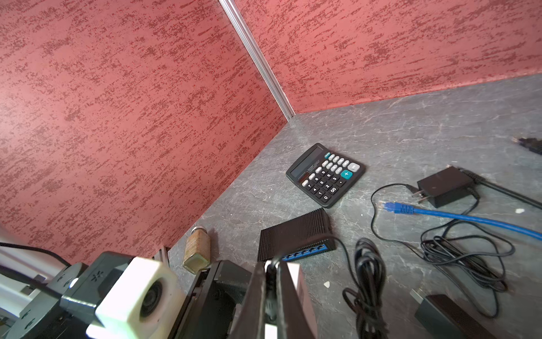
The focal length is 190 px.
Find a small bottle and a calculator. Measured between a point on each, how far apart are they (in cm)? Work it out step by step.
Small bottle: at (196, 260), depth: about 44.7 cm
Calculator: at (324, 173), depth: about 42.5 cm
Offset in the image plane: about 35.2 cm
Depth offset = 44.7 - 42.5 = 2.2 cm
Distance = sqrt(offset in the image plane^2 + depth offset^2) = sqrt(35.2^2 + 2.2^2) = 35.3 cm
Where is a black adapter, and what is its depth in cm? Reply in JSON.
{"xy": [445, 186], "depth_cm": 25.9}
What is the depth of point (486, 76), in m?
0.392
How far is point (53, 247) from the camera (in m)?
0.534
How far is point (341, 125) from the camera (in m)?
0.568
